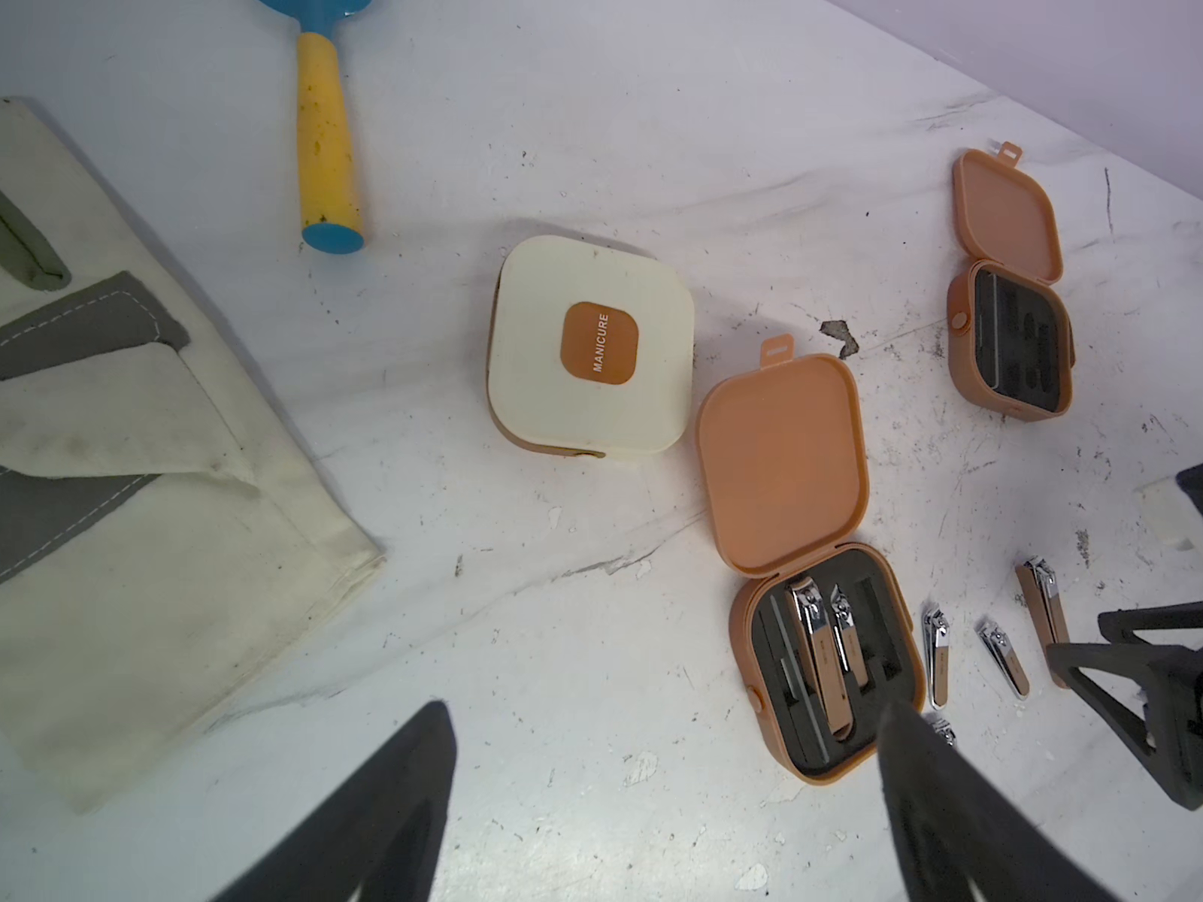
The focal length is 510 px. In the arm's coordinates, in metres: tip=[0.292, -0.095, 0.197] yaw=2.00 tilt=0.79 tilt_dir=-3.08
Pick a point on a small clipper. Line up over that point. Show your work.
Small clipper: pixel (998, 643)
Where the gripper would land: (556, 640)
Error right in the image ≈ 0.304 m
Error up in the image ≈ -0.014 m
Image right, in the arm's axes = (cos(yaw), sin(yaw)) = (cos(2.00), sin(2.00)) = (-0.416, 0.909)
Image up, in the arm's axes = (-sin(yaw), cos(yaw)) = (-0.909, -0.416)
Move = error right · image right + error up · image up = 0.304 · (-0.416, 0.909) + (-0.014) · (-0.909, -0.416) = (-0.114, 0.282) m
Goal = tip + move = (0.292, -0.095) + (-0.114, 0.282) = (0.178, 0.187) m
Distance to move = √((-0.114)² + 0.282²) = 0.304 m
Already lined up (within 0.02 m)? 0.304 ≥ 0.02, so no
